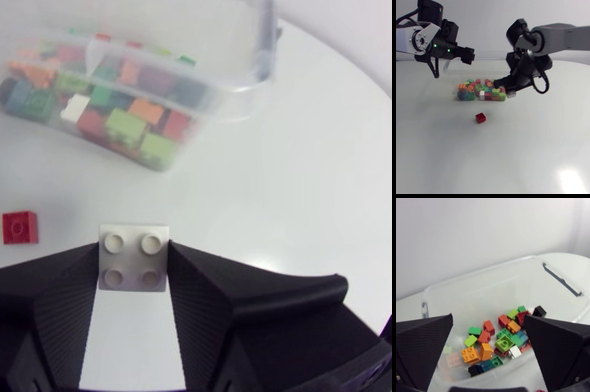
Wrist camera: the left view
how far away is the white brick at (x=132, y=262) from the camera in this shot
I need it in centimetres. 9.9 centimetres
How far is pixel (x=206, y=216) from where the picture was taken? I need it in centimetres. 25.2 centimetres
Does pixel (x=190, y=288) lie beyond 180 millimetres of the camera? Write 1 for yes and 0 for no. 0
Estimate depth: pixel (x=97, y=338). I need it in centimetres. 20.0 centimetres
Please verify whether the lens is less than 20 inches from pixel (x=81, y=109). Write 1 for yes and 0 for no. 1
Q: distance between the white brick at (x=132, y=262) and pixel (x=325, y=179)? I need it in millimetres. 292 millimetres
